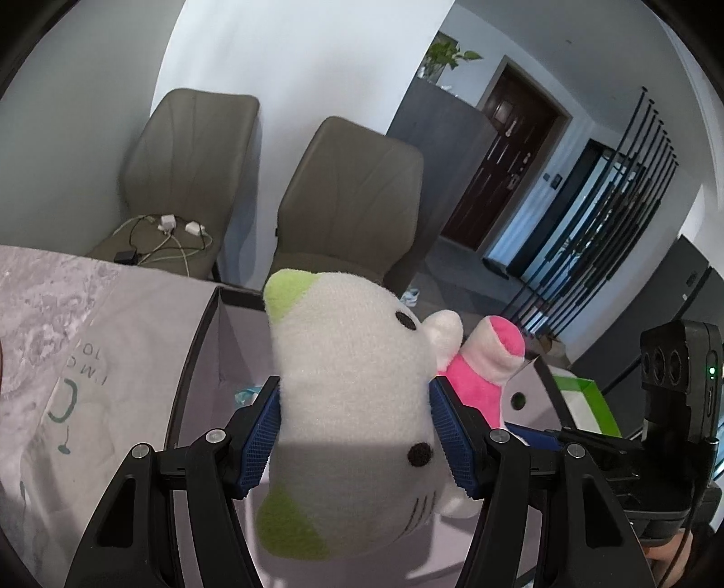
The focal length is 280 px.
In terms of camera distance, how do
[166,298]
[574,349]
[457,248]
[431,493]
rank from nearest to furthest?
1. [431,493]
2. [166,298]
3. [574,349]
4. [457,248]

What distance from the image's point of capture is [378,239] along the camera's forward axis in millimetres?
946

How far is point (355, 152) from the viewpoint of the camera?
2.610ft

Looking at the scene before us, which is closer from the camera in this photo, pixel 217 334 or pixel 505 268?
pixel 217 334

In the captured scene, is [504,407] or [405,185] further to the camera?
[405,185]

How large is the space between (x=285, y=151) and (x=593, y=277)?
8.135 ft

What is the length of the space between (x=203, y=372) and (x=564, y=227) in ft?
11.10

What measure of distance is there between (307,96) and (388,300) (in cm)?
91.4

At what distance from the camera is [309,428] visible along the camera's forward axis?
8.8cm

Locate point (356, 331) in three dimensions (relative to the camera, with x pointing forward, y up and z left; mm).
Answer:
(103, -9, 1)

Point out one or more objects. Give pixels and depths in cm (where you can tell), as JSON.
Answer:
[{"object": "white bag", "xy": [72, 363]}, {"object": "open cardboard box", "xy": [195, 362], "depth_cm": 12.6}, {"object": "green-edged box lid", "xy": [584, 403], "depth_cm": 38.3}, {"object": "white cat plush toy", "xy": [353, 385], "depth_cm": 9.4}]

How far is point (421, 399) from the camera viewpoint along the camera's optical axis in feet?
0.34

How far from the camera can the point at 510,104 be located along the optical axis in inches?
73.51

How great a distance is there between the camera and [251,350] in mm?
194

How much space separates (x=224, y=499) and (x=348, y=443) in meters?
0.05

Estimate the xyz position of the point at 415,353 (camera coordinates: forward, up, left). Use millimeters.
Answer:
(109, -18, -22)

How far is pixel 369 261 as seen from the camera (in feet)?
3.29

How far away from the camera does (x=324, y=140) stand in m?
0.74
